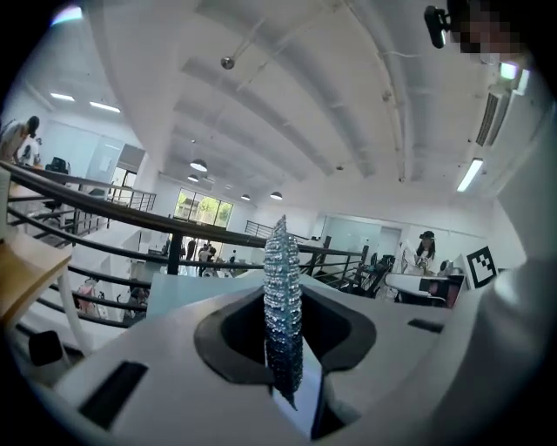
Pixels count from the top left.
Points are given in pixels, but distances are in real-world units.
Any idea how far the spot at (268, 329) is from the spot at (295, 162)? About 5.48 m
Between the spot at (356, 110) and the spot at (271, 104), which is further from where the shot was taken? The spot at (271, 104)
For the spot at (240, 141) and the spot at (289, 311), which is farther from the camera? The spot at (240, 141)
